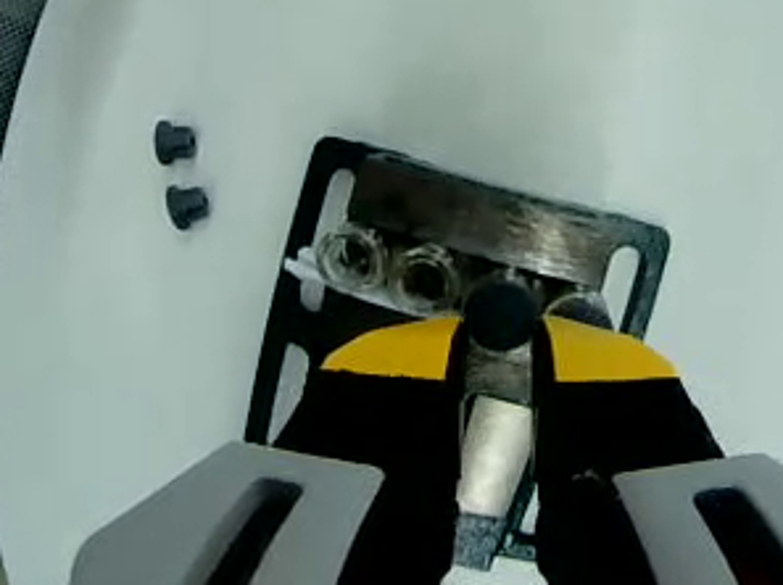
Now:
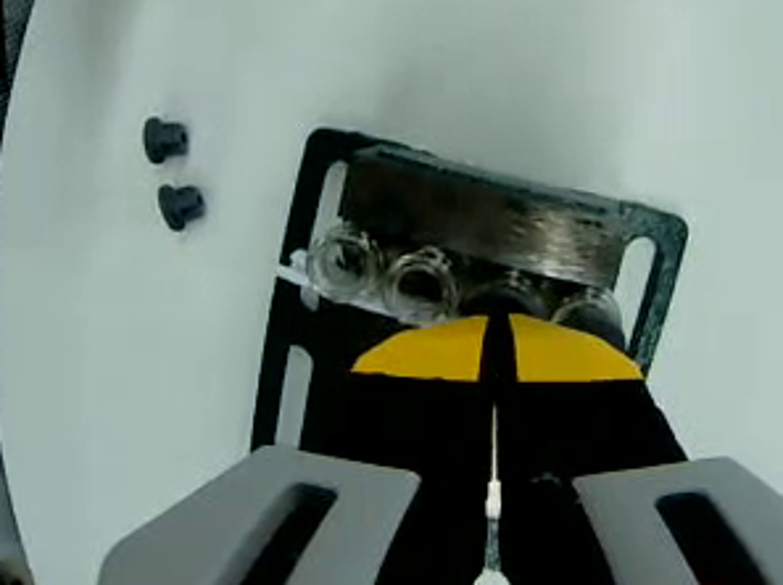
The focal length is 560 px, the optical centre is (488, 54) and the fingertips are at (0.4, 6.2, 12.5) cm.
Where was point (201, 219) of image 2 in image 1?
[206, 219]
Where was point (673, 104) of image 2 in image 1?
[656, 119]
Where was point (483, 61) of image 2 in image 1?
[479, 75]
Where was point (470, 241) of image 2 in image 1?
[469, 239]
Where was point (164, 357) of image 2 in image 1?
[161, 354]
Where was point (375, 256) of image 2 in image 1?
[381, 252]
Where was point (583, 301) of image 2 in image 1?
[573, 296]
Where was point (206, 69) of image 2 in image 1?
[212, 75]
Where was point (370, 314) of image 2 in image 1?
[374, 307]
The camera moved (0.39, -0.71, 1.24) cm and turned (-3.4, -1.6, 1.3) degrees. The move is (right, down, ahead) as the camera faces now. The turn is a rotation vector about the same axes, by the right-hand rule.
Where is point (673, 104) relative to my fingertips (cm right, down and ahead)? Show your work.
Same point in image 1: (656, 119)
Lens distortion: small
Without the rotation = (656, 119) rotated by (3.4, 1.6, -1.3) degrees = (673, 82)
Parallax in y = 82 − 104 = -22 px
Pixels from centre = 82 − 54 = 28 px
Depth = (focal length × move down − pixels from centre × move ahead) ÷ parallax = (560 × (-0.71) − 28 × 1.24) ÷ (-22) = (-397.6 − 34.72) ÷ (-22) = -432.32 ÷ (-22) = 19.7 cm
Right of the camera ≈ 6.8 cm
Down from the camera ≈ 1.8 cm
From the fingertips = (right, down, depth) − fingertips = (6.8, 1.8, 19.7) − (0.4, 6.2, 12.5) = (6.4, -4.4, 7.2) cm
Would the fingertips close on that exact spot? no
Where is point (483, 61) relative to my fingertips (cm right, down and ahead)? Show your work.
Same point in image 1: (479, 75)
Lens distortion: small
Without the rotation = (479, 75) rotated by (3.4, 1.6, -1.3) degrees = (495, 42)
Parallax in y = 42 − 61 = -19 px
Pixels from centre = 42 − 54 = -12 px
Depth = (focal length × move down − pixels from centre × move ahead) ÷ parallax = (560 × (-0.71) − (-12) × 1.24) ÷ (-19) = (-397.6 − (-14.88)) ÷ (-19) = -382.72 ÷ (-19) = 20.1 cm
Right of the camera = (x − centre x) × depth ÷ focal length = (483 − 488) × 20.1 ÷ 560 = -0.2 cm
Down from the camera = (y − centre y) × depth ÷ focal length = (61 − 54) × 20.1 ÷ 560 = 0.3 cm
From the fingertips = (right, down, depth) − fingertips = (-0.2, 0.3, 20.1) − (0.4, 6.2, 12.5) = (-0.6, -5.9, 7.6) cm
Would the fingertips close on that exact spot? no
